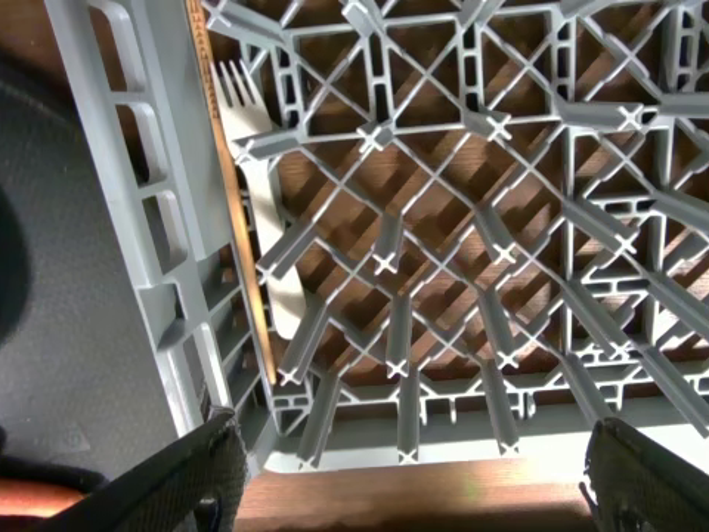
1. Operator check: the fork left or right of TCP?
Left
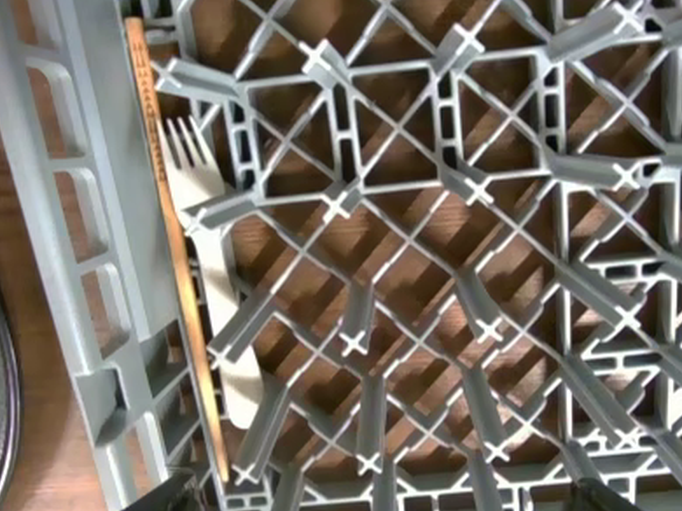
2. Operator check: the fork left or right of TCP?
Left
